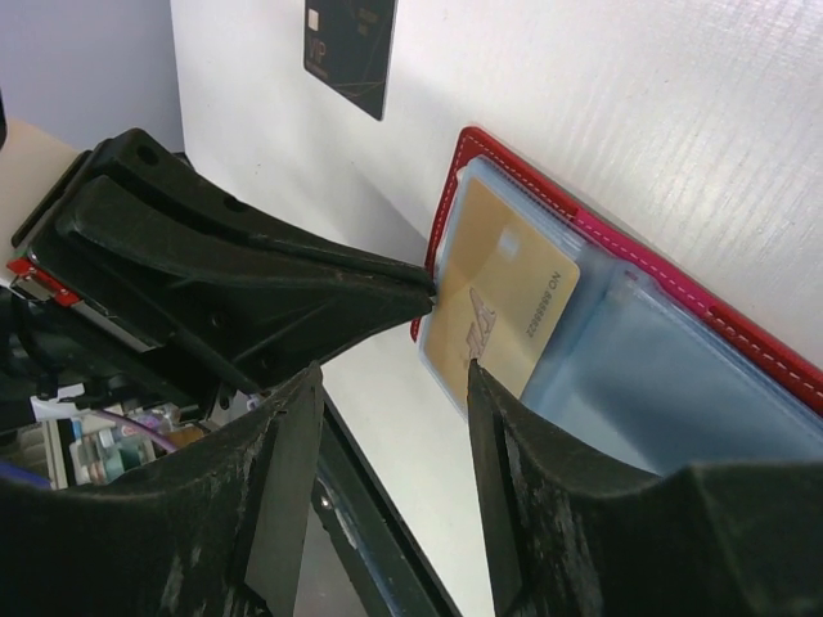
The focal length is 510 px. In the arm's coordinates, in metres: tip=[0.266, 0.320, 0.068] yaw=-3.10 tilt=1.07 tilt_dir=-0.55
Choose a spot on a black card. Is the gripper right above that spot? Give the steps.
Black card: pixel (347, 45)
Spot straight below the gripper: (501, 344)
Gap right in the picture ≈ -0.119 m
Gap up in the picture ≈ 0.105 m
Picture right, in the arm's axes = (cos(yaw), sin(yaw)) = (cos(-3.10), sin(-3.10)) = (-0.999, -0.042)
Picture up, in the arm's axes = (-sin(yaw), cos(yaw)) = (0.042, -0.999)
Move = gap right × picture right + gap up × picture up = -0.119 × (-0.999, -0.042) + 0.105 × (0.042, -0.999) = (0.123, -0.100) m
Target = tip + move = (0.266, 0.320) + (0.123, -0.100) = (0.389, 0.220) m
Distance to move = √(0.123² + (-0.100)²) = 0.159 m
Lined up (within 0.02 m)? 0.159 ≥ 0.02, so no
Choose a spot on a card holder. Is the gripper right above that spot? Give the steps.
Card holder: pixel (633, 375)
Spot straight below the gripper: (501, 344)
Gap right in the picture ≈ 0.046 m
Gap up in the picture ≈ 0.006 m (as if seen from straight overhead; perspective puts the point's pixel below the landing spot)
Picture right, in the arm's axes = (cos(yaw), sin(yaw)) = (cos(-3.10), sin(-3.10)) = (-0.999, -0.042)
Picture up, in the arm's axes = (-sin(yaw), cos(yaw)) = (0.042, -0.999)
Move = gap right × picture right + gap up × picture up = 0.046 × (-0.999, -0.042) + 0.006 × (0.042, -0.999) = (-0.046, -0.008) m
Target = tip + move = (0.266, 0.320) + (-0.046, -0.008) = (0.220, 0.312) m
Distance to move = √((-0.046)² + (-0.008)²) = 0.047 m
Lined up (within 0.02 m)? 0.047 ≥ 0.02, so no
